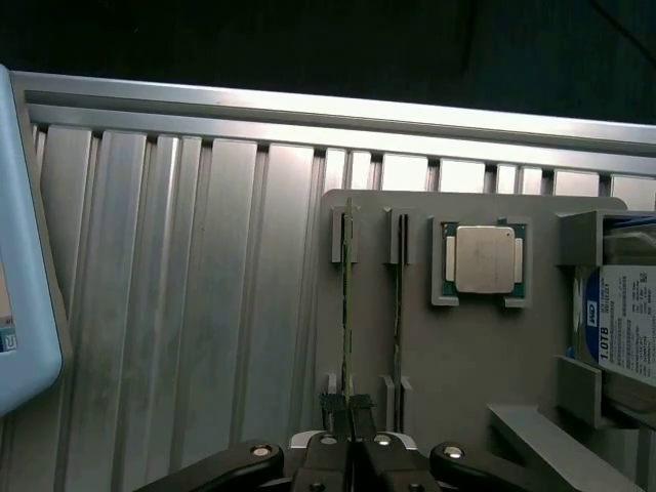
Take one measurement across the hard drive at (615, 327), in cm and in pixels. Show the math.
Physical span ≈ 9.9 cm
Endpoints: (615, 223), (615, 401)
Apparent span = 401 - 223 = 178 px
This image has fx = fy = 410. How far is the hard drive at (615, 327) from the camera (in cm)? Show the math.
Distance from the camera = focal length * physical span / apparent span = 410 * 9.9 / 178 = 22.8 cm
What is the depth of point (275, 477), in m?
0.10
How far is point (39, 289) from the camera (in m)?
0.24
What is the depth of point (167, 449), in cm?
27.4
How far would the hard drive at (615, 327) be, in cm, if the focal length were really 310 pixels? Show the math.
Distance from the camera = focal length * physical span / apparent span = 310 * 9.9 / 178 = 17.2 cm
